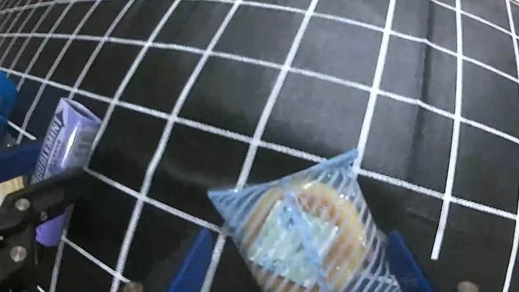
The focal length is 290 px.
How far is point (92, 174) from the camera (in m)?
0.146
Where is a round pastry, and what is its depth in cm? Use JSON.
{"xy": [309, 249], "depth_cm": 11.0}
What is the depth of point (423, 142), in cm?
14.5
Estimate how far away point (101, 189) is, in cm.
14.3
